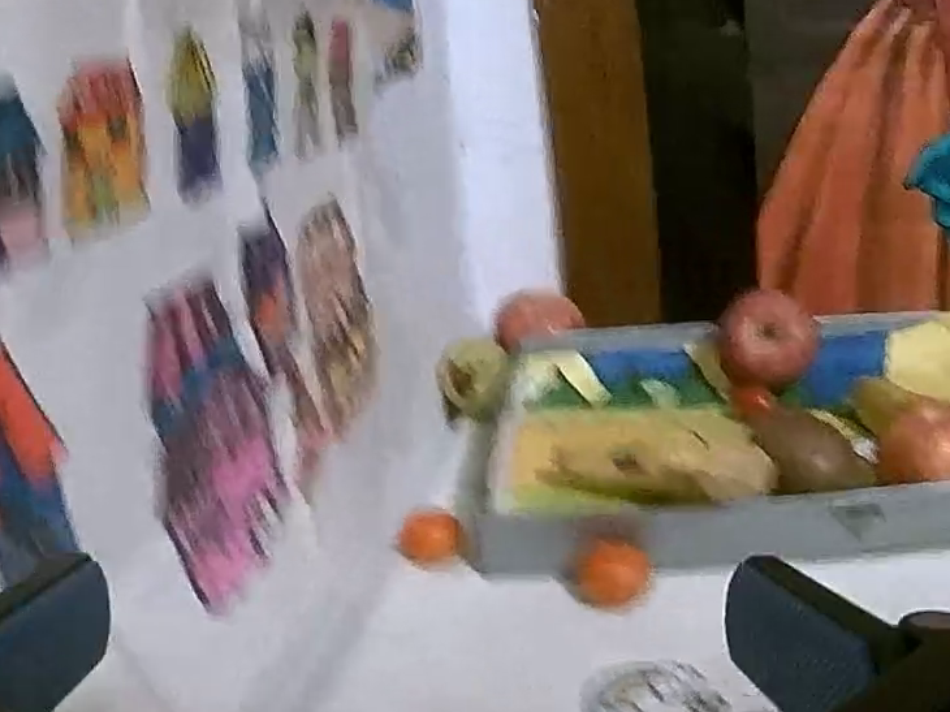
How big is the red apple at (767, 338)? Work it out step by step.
True size ≈ 6.3 cm
Opposite edges: (760, 385), (776, 291)
Size in pixels = √((776 - 760)² + (385 - 291)²) = 95 px
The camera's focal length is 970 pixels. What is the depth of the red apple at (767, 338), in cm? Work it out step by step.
Distance = focal length · true size / size in pixels = 970 · 6.3 / 95 = 64.3 cm
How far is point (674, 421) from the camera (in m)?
0.601
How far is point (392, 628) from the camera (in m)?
0.436
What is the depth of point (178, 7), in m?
0.303
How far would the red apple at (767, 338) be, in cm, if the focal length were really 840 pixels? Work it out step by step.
Distance = focal length · true size / size in pixels = 840 · 6.3 / 95 = 55.7 cm
